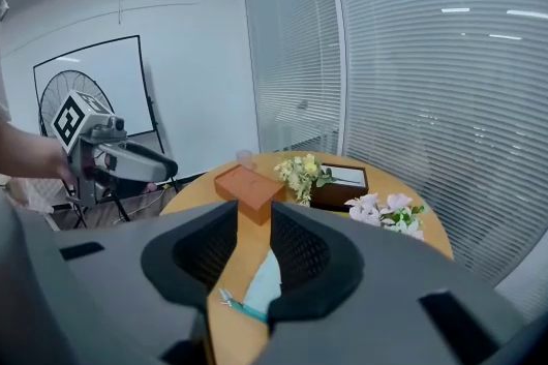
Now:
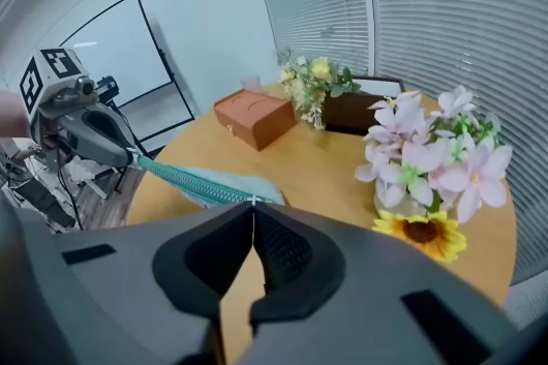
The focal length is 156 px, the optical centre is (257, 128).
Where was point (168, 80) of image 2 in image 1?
[150, 128]
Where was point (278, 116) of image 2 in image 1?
[275, 197]
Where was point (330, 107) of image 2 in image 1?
[314, 192]
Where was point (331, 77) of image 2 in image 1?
[317, 171]
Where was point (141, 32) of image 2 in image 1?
[134, 76]
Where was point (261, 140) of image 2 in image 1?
[262, 218]
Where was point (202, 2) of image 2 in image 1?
[196, 60]
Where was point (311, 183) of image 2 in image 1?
hidden
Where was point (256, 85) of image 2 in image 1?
[249, 160]
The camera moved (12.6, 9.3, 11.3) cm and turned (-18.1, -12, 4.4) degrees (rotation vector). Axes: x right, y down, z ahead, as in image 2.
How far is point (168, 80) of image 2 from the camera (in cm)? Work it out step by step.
In image 1: (150, 128)
Lens distortion: too large to triangulate
Estimated depth ~ 140.4 cm
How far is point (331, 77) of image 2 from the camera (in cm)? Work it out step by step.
In image 1: (317, 171)
Lens distortion: too large to triangulate
Estimated depth ~ 32.5 cm
